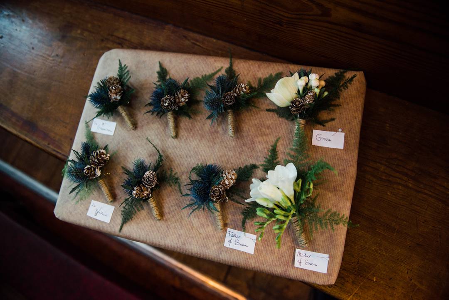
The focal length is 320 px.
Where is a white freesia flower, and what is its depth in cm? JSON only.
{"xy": [284, 178], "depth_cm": 42.3}
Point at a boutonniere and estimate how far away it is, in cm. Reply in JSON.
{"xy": [290, 194], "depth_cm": 43.1}
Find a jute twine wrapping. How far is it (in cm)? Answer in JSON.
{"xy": [299, 233], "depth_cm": 44.9}
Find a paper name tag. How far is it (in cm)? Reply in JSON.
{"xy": [312, 261], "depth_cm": 45.5}
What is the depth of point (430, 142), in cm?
51.2
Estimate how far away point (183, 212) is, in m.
0.505
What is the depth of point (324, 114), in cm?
48.6
